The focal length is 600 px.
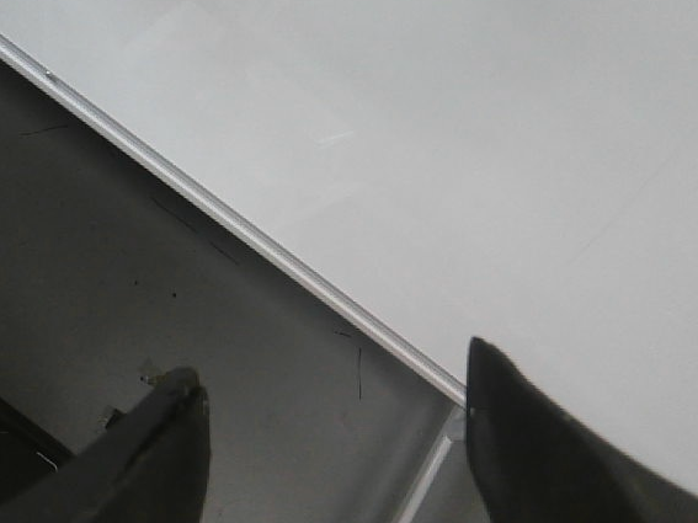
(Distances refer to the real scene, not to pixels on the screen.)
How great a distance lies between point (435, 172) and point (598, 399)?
0.198m

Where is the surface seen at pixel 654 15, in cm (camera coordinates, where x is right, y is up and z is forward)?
(14.5, 11.7, 29.3)

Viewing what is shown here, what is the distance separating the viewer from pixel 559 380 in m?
0.430

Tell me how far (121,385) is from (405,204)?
800 mm

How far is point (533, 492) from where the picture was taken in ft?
0.283

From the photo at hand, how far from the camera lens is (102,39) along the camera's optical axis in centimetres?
39.6

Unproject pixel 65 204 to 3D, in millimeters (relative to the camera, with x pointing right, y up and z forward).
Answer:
(-505, 101, 1071)

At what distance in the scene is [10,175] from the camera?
3.456 feet

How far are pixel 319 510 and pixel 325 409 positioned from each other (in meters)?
0.171

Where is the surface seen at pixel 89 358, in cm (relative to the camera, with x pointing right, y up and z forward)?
(-43.8, -16.4, 102.1)

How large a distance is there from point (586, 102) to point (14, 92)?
3.560 feet

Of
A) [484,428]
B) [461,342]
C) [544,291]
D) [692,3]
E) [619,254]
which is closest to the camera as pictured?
[484,428]

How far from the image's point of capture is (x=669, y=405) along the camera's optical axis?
411mm

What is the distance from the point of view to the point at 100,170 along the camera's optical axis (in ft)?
3.617

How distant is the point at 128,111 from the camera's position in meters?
0.422

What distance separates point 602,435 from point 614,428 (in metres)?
0.011

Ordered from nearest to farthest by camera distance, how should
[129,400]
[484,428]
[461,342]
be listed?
[484,428] → [461,342] → [129,400]

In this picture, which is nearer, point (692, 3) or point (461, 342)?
point (692, 3)

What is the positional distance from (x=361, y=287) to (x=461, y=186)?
11.2cm

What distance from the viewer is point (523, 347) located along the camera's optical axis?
425mm

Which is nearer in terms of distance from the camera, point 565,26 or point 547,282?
point 565,26

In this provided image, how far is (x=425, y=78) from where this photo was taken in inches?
13.53

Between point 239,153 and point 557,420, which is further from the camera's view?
point 239,153
